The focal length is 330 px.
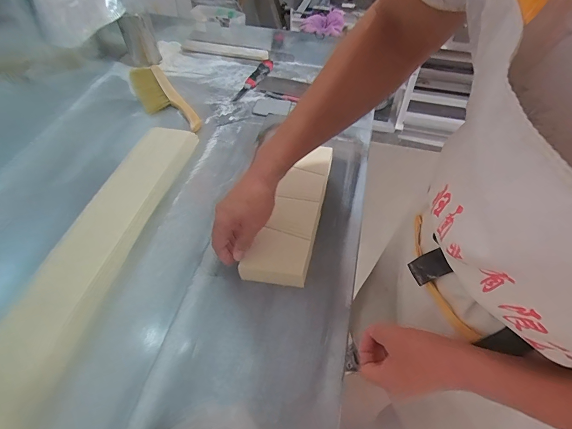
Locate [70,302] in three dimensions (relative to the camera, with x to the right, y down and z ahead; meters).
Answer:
(-0.343, 0.140, 0.527)

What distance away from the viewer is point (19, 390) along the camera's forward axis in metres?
0.456

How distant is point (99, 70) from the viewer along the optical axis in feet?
3.353

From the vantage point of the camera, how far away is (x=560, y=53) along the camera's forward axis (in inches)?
7.07

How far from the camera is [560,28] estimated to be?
0.578ft

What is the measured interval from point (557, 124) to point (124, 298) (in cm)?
59.1

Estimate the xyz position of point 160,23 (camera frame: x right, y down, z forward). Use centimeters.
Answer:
(-44.9, -68.6, 118.9)

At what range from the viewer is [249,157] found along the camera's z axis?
2.629ft

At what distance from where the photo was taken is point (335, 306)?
539 mm

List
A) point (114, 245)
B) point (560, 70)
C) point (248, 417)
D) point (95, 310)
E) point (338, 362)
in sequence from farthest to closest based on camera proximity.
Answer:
point (114, 245) → point (95, 310) → point (338, 362) → point (248, 417) → point (560, 70)

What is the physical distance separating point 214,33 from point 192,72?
172 millimetres

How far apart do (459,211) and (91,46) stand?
102.3 centimetres

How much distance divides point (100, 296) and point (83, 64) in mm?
784

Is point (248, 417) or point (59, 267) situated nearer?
point (248, 417)

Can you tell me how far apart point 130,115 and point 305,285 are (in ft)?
2.262

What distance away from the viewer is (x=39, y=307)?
20.03 inches

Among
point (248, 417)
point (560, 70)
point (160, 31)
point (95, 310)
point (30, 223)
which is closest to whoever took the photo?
point (560, 70)

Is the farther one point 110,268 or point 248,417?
point 110,268

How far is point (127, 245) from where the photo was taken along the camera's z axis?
621 millimetres

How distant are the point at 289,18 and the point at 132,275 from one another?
5.755 ft

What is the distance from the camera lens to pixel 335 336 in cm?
51.1

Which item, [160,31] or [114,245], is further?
[160,31]

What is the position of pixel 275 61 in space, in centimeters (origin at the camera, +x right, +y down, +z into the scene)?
(-3.4, -51.8, 112.2)
